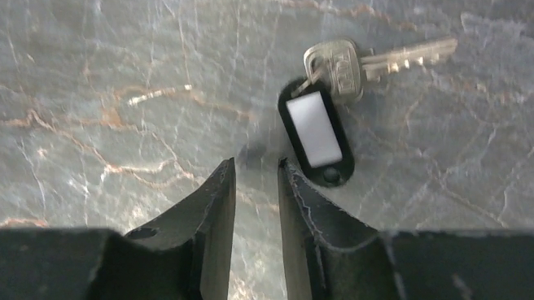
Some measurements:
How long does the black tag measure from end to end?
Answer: Approximately 47 mm.
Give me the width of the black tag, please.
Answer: Approximately 21 mm.
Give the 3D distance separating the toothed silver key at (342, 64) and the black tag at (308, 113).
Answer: Approximately 23 mm.
